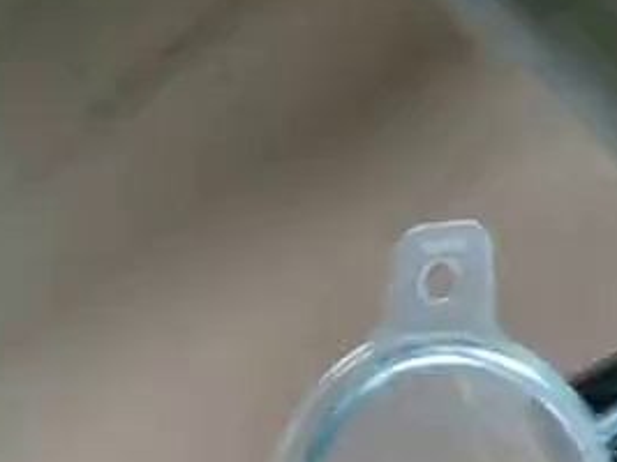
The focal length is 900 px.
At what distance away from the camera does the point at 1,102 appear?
2.707 feet

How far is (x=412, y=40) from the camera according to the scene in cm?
59.8

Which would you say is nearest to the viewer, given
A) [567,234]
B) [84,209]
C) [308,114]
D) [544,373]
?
[544,373]

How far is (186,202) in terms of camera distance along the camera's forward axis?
2.252 feet

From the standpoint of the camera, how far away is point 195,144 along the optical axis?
69.1 centimetres

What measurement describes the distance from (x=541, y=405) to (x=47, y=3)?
721mm

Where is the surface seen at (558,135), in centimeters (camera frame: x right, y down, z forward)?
(14.7, -5.7, 52.7)

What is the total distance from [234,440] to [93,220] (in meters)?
0.22

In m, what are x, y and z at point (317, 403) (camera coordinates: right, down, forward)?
(0.002, 0.039, 0.200)

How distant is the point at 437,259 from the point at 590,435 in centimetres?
5.0

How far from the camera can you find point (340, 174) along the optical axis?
2.006ft

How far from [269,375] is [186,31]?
0.885ft

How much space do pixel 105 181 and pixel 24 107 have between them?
121 mm

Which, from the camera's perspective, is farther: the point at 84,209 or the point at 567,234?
the point at 84,209

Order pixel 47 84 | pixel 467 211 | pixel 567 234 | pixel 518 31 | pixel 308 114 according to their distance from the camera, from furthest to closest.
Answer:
pixel 47 84, pixel 308 114, pixel 467 211, pixel 567 234, pixel 518 31

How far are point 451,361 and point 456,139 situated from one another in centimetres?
39.3

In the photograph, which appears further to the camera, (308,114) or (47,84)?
(47,84)

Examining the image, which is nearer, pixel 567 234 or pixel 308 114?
pixel 567 234

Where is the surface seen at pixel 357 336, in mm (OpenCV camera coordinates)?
(32, 68, 581)

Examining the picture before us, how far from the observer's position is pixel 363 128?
1.994 ft

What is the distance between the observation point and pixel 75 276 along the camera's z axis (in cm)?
74.0

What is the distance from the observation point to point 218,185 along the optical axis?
0.67m

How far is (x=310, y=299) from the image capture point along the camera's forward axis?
607mm
